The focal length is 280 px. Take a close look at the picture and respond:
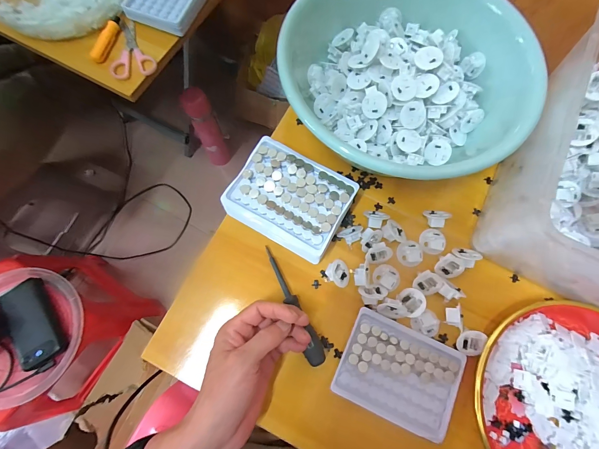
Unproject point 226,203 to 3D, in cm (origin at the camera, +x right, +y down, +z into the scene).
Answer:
(-8.2, -2.3, 31.9)

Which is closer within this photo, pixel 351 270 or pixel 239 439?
pixel 239 439

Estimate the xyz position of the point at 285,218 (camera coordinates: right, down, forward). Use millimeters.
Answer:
(-15, -6, 310)

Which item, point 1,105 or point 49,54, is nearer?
point 49,54

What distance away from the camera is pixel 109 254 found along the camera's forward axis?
30.79 inches

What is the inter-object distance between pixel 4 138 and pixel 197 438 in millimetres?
572

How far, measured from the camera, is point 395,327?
0.326 m

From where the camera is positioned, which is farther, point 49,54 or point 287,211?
point 49,54

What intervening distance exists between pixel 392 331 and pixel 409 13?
41.9cm

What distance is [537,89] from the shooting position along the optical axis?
312mm

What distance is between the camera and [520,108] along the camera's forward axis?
12.44 inches

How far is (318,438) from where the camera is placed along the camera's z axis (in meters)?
0.305

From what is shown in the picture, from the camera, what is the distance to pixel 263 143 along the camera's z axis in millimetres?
330

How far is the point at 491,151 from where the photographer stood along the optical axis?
0.941 ft

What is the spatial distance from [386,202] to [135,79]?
0.387m

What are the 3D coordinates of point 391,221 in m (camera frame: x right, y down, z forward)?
(0.115, -0.004, 0.350)

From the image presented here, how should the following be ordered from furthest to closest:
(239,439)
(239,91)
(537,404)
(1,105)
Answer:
(239,91)
(1,105)
(537,404)
(239,439)

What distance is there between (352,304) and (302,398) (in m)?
0.118

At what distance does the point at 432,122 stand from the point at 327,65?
16.0 cm

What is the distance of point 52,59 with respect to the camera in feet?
1.348

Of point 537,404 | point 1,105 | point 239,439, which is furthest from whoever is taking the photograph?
point 1,105

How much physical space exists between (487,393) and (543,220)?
0.202 meters

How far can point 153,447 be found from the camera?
0.235 meters
